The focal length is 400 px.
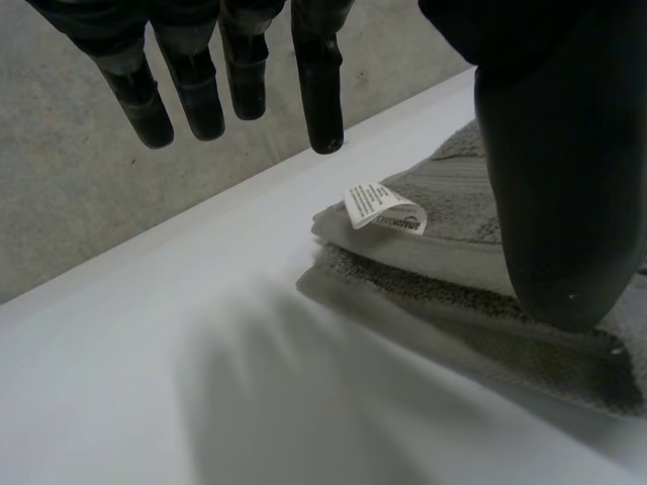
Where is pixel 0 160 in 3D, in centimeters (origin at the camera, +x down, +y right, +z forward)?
(-11.1, -42.0, 51.0)

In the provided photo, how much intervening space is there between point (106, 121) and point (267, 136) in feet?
0.780

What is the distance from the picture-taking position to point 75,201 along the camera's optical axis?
556mm

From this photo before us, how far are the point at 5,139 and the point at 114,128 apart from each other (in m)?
0.128

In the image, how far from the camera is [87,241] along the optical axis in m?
0.573

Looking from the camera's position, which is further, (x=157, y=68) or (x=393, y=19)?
(x=393, y=19)

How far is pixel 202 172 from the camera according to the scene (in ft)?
2.055

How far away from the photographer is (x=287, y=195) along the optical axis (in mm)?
523

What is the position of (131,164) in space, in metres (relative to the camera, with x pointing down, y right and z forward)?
(-0.120, -0.282, 0.579)

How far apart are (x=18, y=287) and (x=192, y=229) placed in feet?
0.866

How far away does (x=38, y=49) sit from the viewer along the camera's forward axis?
0.501 metres

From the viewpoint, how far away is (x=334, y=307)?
0.932 ft

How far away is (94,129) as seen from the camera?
548 millimetres

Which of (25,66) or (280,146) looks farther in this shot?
(280,146)

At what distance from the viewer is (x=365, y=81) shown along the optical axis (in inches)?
28.55

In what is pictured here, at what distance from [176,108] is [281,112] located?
0.554ft

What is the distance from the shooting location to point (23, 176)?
0.524 metres

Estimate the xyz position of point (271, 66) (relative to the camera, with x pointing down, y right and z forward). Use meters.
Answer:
(-0.292, -0.086, 0.642)

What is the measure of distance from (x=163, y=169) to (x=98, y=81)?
141mm

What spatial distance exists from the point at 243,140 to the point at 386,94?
0.295 meters
